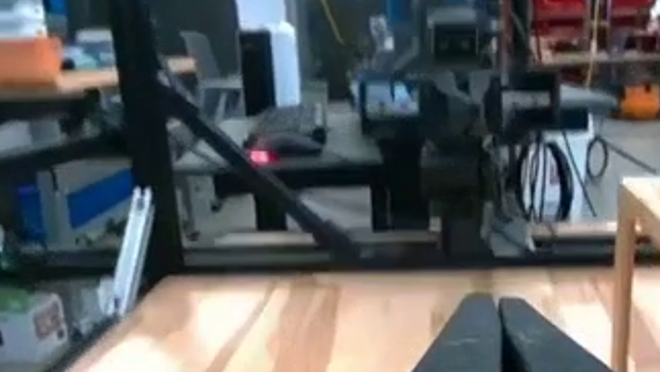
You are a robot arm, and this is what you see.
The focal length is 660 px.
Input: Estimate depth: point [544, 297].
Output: 67.2cm
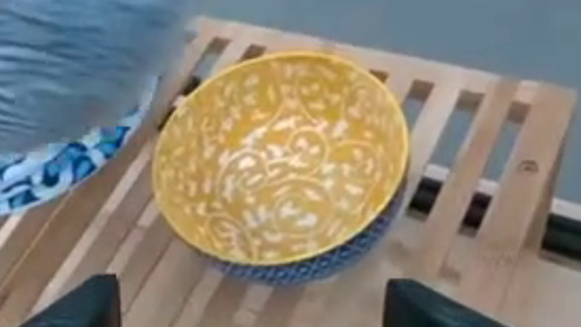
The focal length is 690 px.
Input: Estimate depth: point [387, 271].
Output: 33.5cm
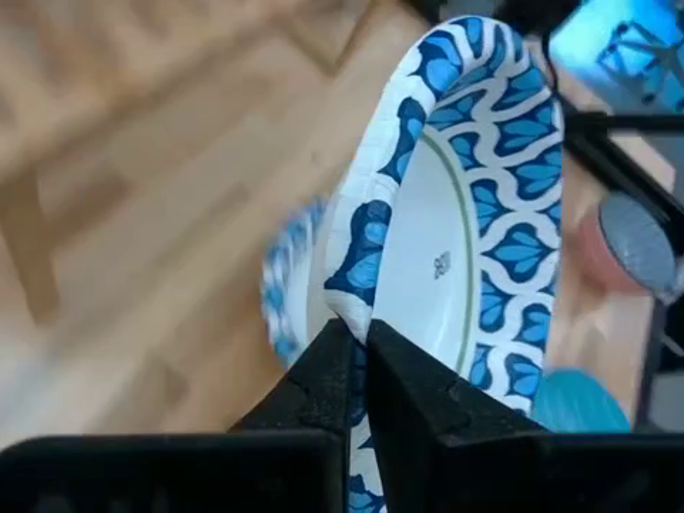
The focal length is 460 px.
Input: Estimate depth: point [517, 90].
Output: 17.3cm
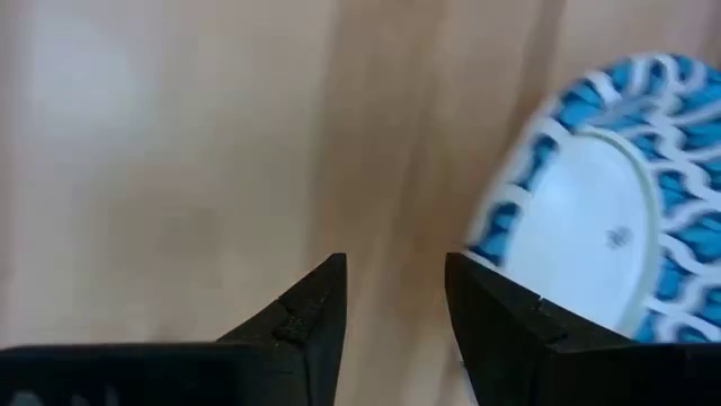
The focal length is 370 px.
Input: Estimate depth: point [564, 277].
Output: 19.5cm
